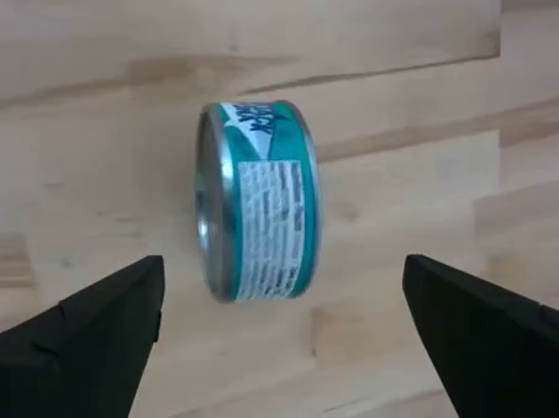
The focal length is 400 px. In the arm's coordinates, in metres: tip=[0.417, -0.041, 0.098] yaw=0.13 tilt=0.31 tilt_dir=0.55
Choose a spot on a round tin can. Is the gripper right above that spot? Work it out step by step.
Round tin can: at (256, 175)
Spot straight below the gripper: (261, 242)
Offset right in the picture ≈ -0.001 m
Offset up in the picture ≈ 0.022 m
Picture right, in the arm's axes = (cos(yaw), sin(yaw)) = (cos(0.13), sin(0.13)) = (0.992, 0.130)
Picture up, in the arm's axes = (-sin(yaw), cos(yaw)) = (-0.130, 0.992)
Move = offset right × picture right + offset up × picture up = -0.001 × (0.992, 0.130) + 0.022 × (-0.130, 0.992) = (-0.004, 0.022) m
New position = tip + move = (0.417, -0.041) + (-0.004, 0.022) = (0.413, -0.019) m
Distance to move = √((-0.004)² + 0.022²) = 0.022 m
Lined up (within 0.02 m)? 0.022 ≥ 0.02, so no
